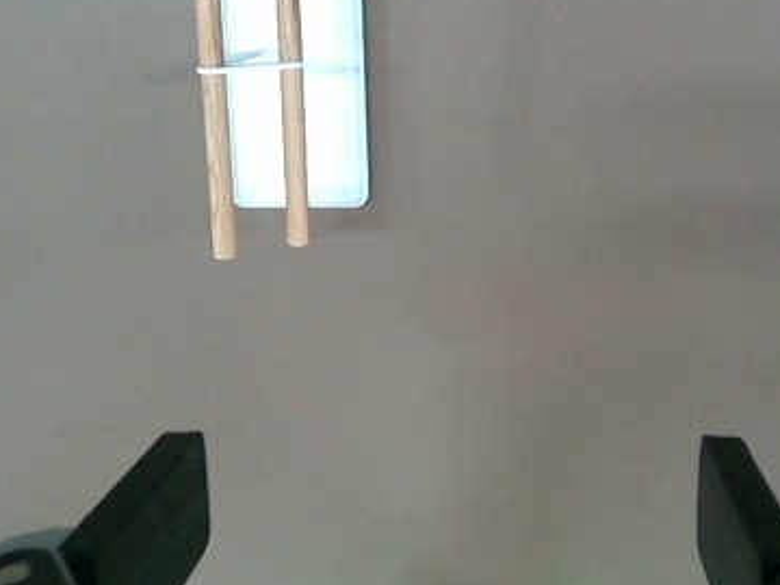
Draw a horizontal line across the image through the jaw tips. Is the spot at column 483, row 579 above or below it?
below
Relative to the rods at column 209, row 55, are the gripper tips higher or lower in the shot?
lower
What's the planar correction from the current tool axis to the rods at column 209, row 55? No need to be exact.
18cm to the left, 10cm up
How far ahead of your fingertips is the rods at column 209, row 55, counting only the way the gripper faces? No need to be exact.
37cm
